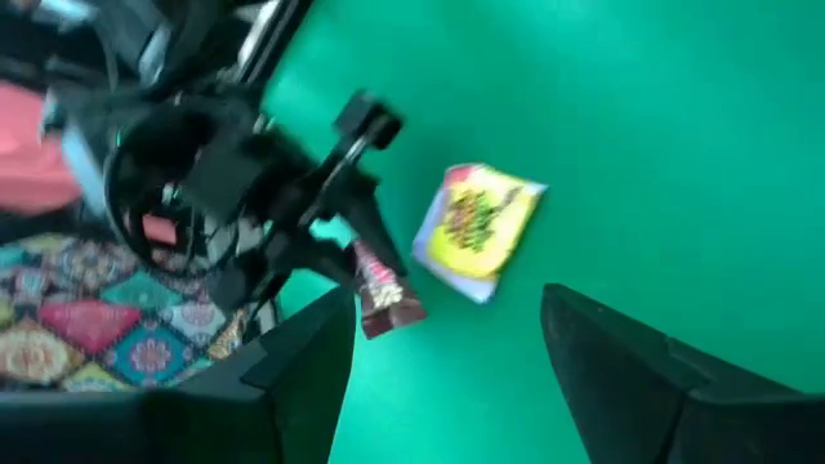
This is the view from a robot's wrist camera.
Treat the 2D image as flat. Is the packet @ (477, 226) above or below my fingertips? Above.
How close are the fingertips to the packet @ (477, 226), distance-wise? About 16.9 cm.
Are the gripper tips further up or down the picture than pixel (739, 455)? Up.
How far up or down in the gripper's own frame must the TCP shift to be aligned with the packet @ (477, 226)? Down 3.7 cm.
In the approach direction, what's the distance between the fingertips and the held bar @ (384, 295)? About 13.8 cm.
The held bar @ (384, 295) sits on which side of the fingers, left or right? Left.
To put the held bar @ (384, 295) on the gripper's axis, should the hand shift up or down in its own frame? Down.
